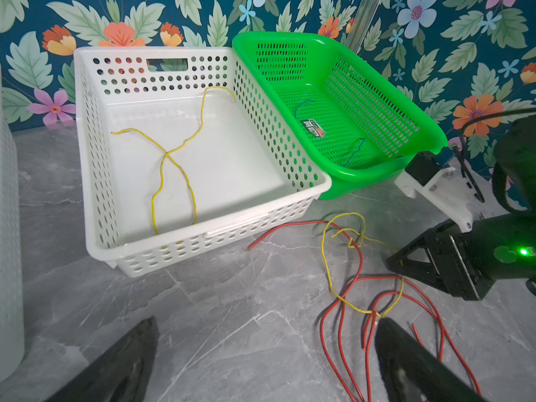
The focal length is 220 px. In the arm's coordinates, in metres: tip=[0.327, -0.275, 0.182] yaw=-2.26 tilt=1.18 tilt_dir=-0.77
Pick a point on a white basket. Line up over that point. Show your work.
White basket: pixel (246, 163)
Spot straight below the gripper: (239, 373)
Gap right in the picture ≈ -0.013 m (measured in the arm's xy plane; from this camera angle, the point appears right of the landing spot)
Gap up in the picture ≈ 0.268 m
Picture right, in the arm's axes = (cos(yaw), sin(yaw)) = (cos(-2.26), sin(-2.26)) = (-0.636, -0.772)
Picture up, in the arm's axes = (-sin(yaw), cos(yaw)) = (0.772, -0.636)
Move = gap right × picture right + gap up × picture up = -0.013 × (-0.636, -0.772) + 0.268 × (0.772, -0.636) = (0.215, -0.160) m
Target = tip + move = (0.327, -0.275) + (0.215, -0.160) = (0.542, -0.435) m
Length of the move = √(0.215² + (-0.160)²) = 0.268 m
Lined up before the move (within 0.02 m)? 0.268 ≥ 0.02, so no
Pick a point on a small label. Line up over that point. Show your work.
Small label: pixel (313, 127)
Spot straight below the gripper: (239, 373)
Gap right in the picture ≈ 0.119 m
Gap up in the picture ≈ 0.397 m
Picture right, in the arm's axes = (cos(yaw), sin(yaw)) = (cos(-2.26), sin(-2.26)) = (-0.636, -0.772)
Picture up, in the arm's axes = (-sin(yaw), cos(yaw)) = (0.772, -0.636)
Move = gap right × picture right + gap up × picture up = 0.119 × (-0.636, -0.772) + 0.397 × (0.772, -0.636) = (0.231, -0.344) m
Target = tip + move = (0.327, -0.275) + (0.231, -0.344) = (0.558, -0.619) m
Length of the move = √(0.231² + (-0.344)²) = 0.414 m
Lined up before the move (within 0.02 m)? 0.414 ≥ 0.02, so no
